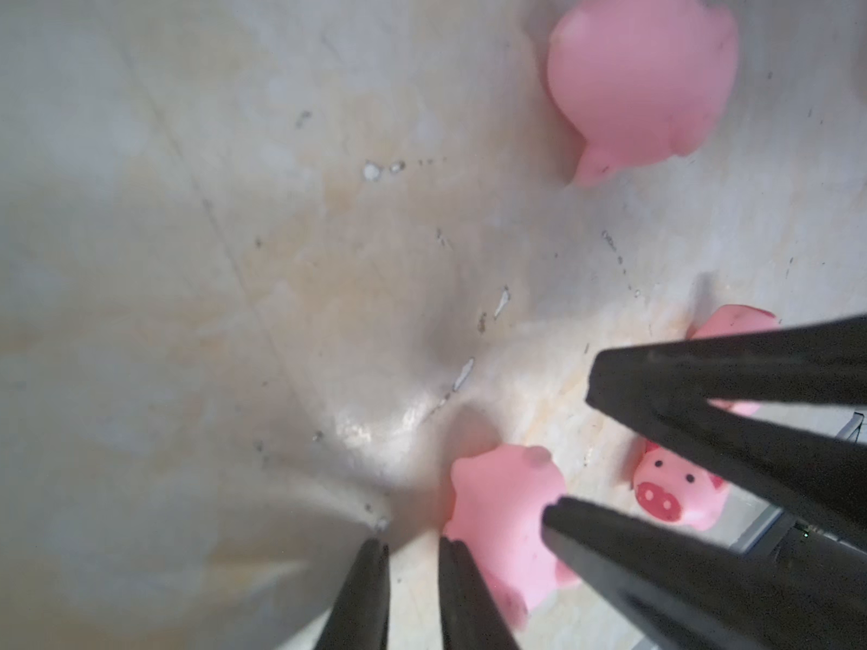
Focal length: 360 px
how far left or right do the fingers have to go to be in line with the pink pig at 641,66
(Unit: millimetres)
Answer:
50 millimetres to the right
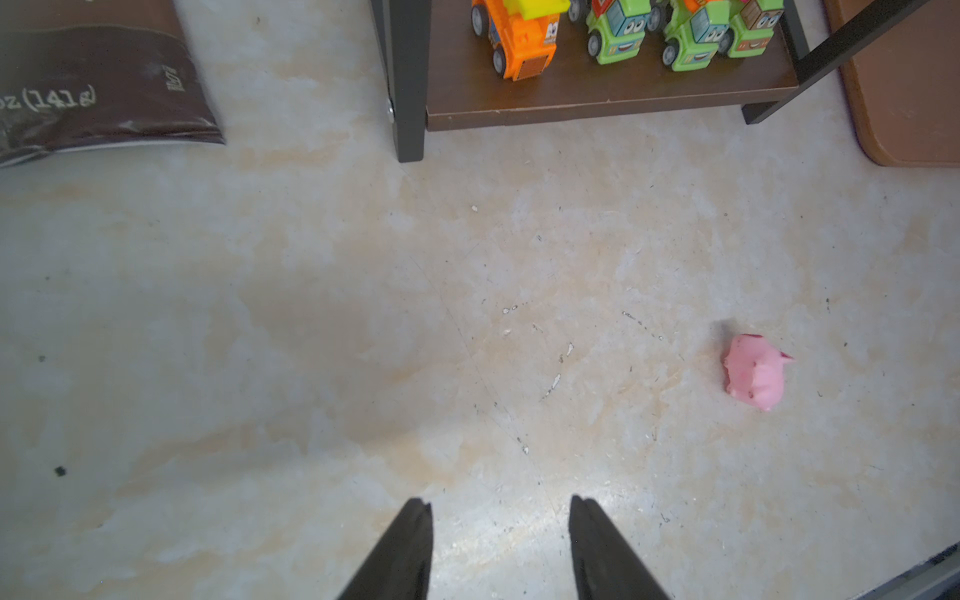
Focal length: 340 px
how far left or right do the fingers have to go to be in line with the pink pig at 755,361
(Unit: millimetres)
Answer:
171 millimetres to the right
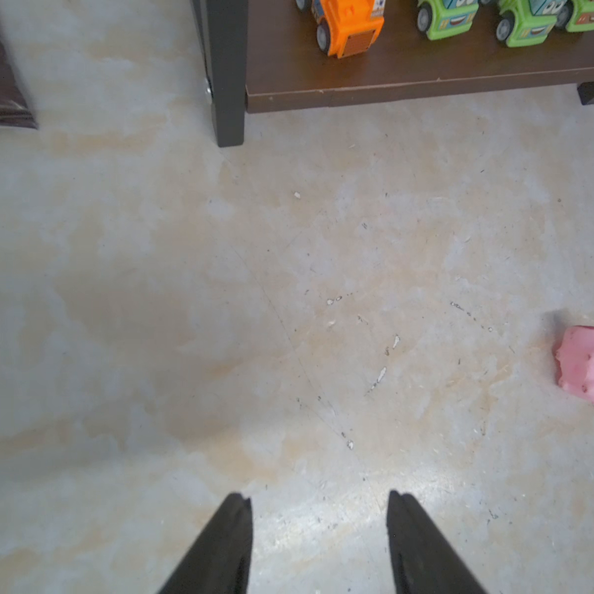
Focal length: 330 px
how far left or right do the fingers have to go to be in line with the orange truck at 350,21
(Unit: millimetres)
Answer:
19 millimetres to the right
